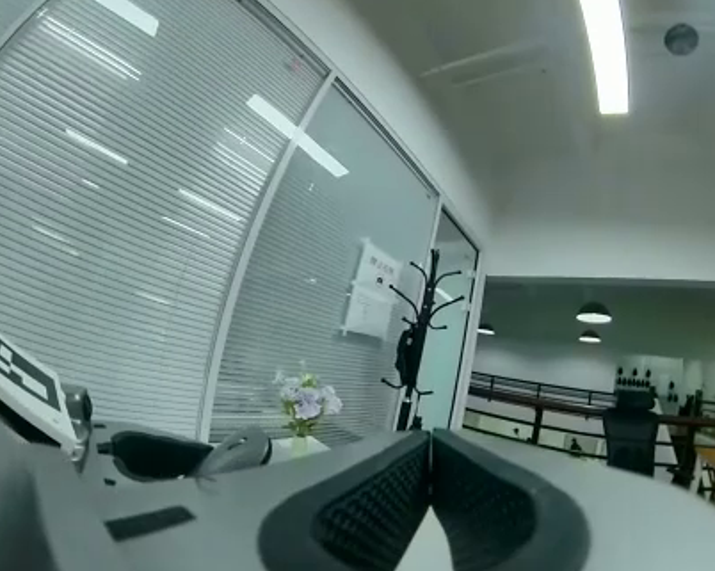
More than 2 meters between the camera and the surface at [226, 422]? Return a boolean. false
Now determine: the surface at [646, 413] or the surface at [514, 193], which is farther from the camera? I'd go with the surface at [514, 193].
What's the depth of the surface at [459, 363] in this frame? 2.213 meters or so.
Camera-to-surface at [459, 178] range? Somewhere near 2.031 meters.
